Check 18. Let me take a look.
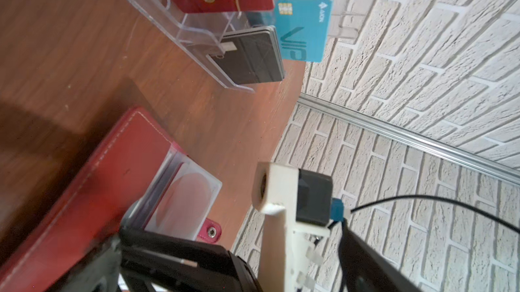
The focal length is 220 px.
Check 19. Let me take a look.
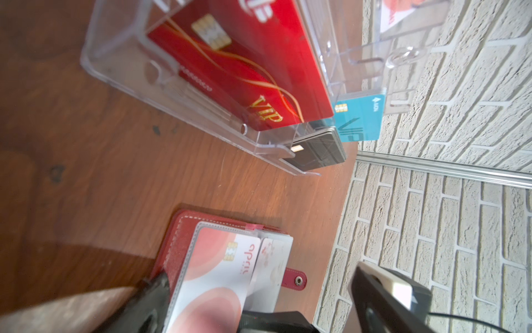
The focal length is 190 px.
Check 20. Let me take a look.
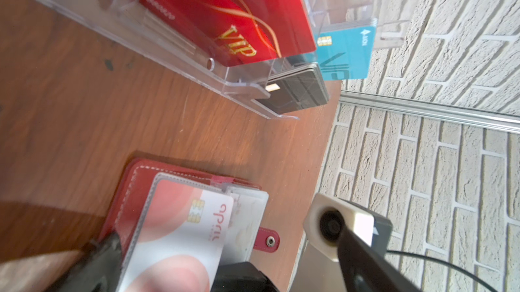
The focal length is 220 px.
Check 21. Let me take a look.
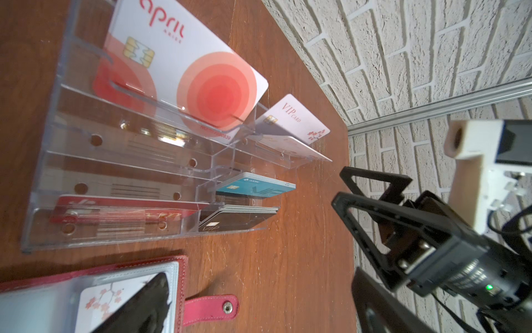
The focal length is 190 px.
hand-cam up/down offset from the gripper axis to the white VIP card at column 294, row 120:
up 49 mm
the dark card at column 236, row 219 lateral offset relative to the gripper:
left 24 mm
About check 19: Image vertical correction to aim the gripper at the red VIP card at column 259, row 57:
up
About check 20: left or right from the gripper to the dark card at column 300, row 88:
right
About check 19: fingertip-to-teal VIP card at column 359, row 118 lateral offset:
right 81 mm
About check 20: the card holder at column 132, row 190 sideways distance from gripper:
left 41 mm
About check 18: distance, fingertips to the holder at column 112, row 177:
66 mm
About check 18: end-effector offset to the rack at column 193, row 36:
left 19 mm; up 68 mm; forward 73 mm
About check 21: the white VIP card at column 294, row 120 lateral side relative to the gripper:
right
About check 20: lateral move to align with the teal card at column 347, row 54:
right 82 mm
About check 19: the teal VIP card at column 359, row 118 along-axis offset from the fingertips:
88 mm
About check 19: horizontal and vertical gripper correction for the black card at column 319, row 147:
right 48 mm; up 39 mm
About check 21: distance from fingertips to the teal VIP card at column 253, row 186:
99 mm
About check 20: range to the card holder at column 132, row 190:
95 mm
